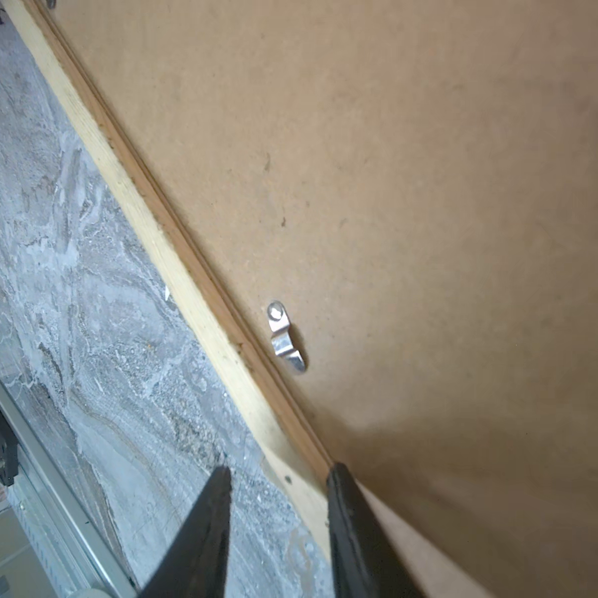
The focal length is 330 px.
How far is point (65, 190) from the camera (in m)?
0.205
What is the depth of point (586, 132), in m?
0.061
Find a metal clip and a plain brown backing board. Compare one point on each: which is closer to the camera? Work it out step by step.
Metal clip: pixel (279, 322), depth: about 11.3 cm
Plain brown backing board: pixel (492, 181), depth: about 7.1 cm
Depths: 7.1 < 11.3
Answer: plain brown backing board
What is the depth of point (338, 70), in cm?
8.5
